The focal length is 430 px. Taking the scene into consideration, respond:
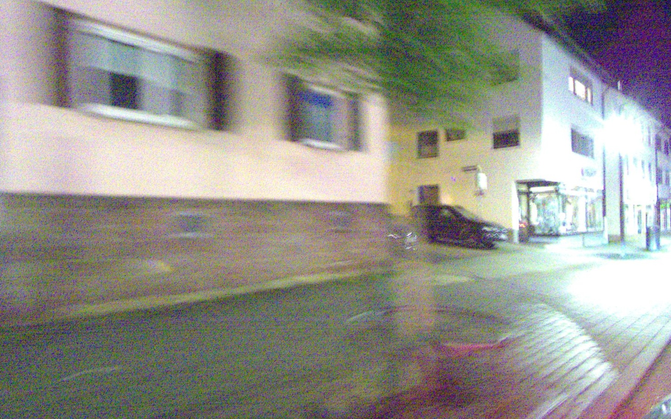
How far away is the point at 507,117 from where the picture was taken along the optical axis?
19563 millimetres

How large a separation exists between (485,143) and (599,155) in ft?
26.8

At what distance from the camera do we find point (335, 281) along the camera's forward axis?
878 centimetres

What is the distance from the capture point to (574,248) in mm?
18607

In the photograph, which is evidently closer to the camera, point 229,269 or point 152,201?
point 152,201

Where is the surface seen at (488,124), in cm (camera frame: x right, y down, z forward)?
(695, -373, 2008)

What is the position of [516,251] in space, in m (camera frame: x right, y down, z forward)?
(6.33, 1.45, 15.45)

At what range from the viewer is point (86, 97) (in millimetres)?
5535

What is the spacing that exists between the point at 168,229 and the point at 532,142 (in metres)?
16.9

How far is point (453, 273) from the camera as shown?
33.2ft

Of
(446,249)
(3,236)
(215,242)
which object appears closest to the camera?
(3,236)

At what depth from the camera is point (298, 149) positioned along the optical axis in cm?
834

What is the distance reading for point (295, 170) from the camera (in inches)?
326

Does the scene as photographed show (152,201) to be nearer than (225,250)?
Yes

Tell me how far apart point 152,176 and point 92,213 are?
3.33ft

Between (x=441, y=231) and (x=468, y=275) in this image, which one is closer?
(x=468, y=275)

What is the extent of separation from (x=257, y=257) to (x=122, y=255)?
7.66 ft

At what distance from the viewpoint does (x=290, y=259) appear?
26.3 ft

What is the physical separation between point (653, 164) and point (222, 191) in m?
39.7

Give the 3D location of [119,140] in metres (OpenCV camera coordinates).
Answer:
(-3.09, -0.96, 5.89)

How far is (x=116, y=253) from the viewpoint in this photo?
18.8 ft

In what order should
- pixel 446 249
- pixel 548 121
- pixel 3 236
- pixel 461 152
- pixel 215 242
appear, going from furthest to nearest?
1. pixel 461 152
2. pixel 548 121
3. pixel 446 249
4. pixel 215 242
5. pixel 3 236

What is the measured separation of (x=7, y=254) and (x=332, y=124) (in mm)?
6414
